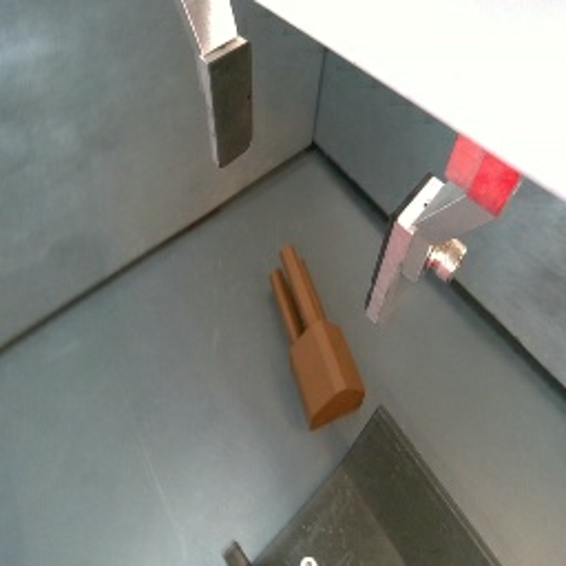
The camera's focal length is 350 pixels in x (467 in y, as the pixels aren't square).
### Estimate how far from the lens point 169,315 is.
28.5 centimetres.

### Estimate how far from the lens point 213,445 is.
23.6 centimetres.

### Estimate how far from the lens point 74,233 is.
28.4 centimetres.

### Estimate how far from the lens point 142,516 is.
21.7 centimetres.

